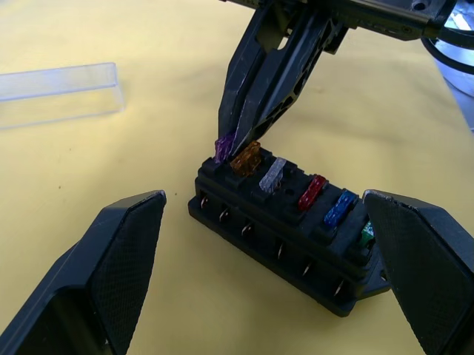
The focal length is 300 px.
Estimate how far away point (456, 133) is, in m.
0.220
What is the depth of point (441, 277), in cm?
6.4
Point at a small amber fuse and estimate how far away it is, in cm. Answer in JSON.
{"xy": [247, 160], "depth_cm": 14.0}
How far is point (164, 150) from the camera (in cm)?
19.4
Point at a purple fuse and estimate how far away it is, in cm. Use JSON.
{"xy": [223, 143], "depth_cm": 14.3}
